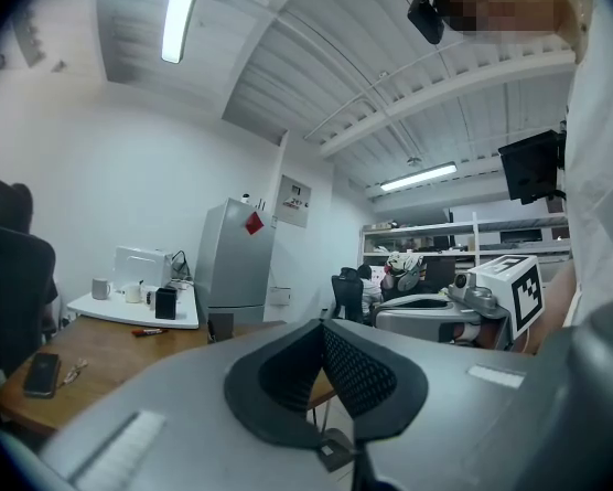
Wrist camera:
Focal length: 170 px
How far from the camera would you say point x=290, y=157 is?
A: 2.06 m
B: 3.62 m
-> A: 2.06 m
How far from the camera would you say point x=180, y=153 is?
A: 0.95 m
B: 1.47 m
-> B: 1.47 m
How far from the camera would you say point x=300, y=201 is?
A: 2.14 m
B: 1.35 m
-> A: 2.14 m
